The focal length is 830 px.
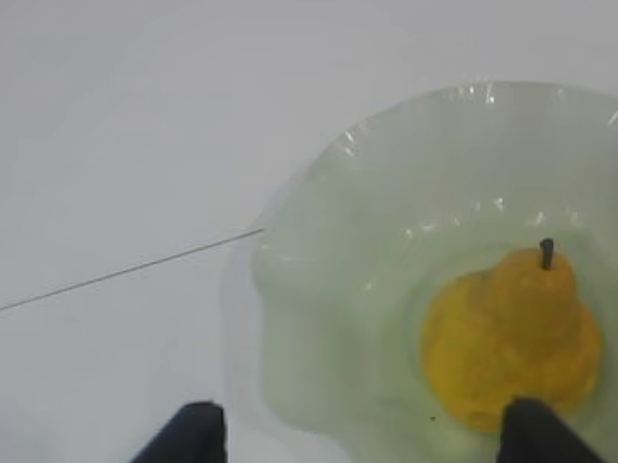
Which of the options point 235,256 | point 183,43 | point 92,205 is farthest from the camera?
point 183,43

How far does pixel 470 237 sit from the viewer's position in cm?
43.1

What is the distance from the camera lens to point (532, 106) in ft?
1.355

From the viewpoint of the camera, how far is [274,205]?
479 mm

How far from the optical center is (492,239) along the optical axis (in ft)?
1.404

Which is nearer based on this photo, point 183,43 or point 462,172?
point 462,172

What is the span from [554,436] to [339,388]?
0.897ft

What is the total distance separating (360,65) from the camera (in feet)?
1.737

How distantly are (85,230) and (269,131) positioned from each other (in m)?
0.123

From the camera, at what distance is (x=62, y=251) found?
493 mm

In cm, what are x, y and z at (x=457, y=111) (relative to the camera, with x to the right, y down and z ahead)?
(7.5, -6.1, 42.1)

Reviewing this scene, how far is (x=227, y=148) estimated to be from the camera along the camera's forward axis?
512 millimetres

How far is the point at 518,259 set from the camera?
0.319 m

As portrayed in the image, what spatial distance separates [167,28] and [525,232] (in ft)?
0.993

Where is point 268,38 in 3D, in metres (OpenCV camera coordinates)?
(-0.027, -0.129, 0.563)

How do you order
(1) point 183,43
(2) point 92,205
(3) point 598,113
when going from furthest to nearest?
(1) point 183,43, (2) point 92,205, (3) point 598,113

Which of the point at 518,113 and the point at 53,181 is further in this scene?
the point at 53,181

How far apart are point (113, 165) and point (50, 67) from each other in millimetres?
117

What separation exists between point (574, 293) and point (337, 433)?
10.8 centimetres

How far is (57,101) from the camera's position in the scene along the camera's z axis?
1.873 ft

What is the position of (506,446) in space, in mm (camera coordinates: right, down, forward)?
(26, 29, 110)

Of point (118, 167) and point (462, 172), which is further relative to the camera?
point (118, 167)

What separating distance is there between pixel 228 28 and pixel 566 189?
272 mm
